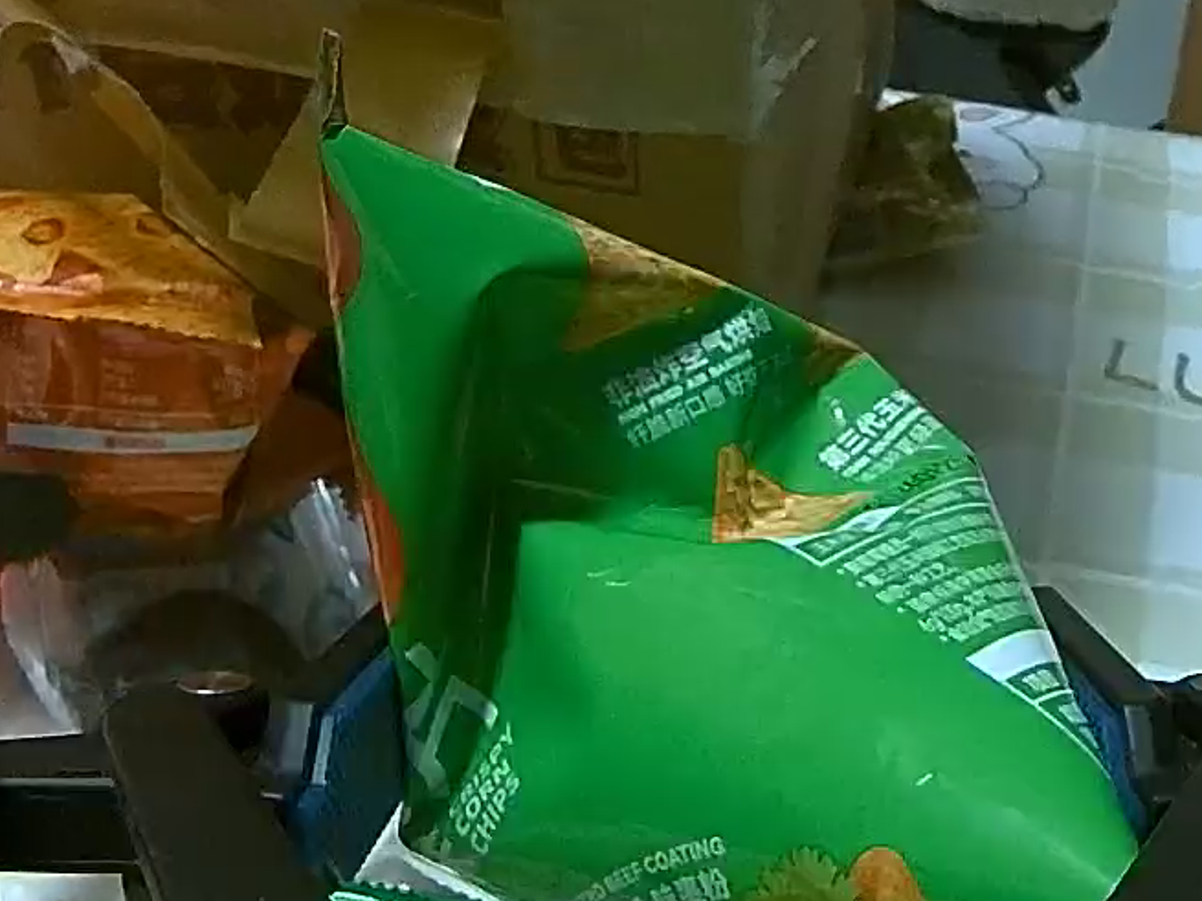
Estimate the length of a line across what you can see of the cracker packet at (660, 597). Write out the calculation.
Actual size ≈ 6.4 cm
Opposite edges: (502, 898), (806, 321)
Apparent size = sqrt((806 - 502)^2 + (898 - 321)^2) = 652 px
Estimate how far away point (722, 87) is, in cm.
24.0
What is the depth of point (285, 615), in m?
0.268
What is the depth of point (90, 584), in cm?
26.1
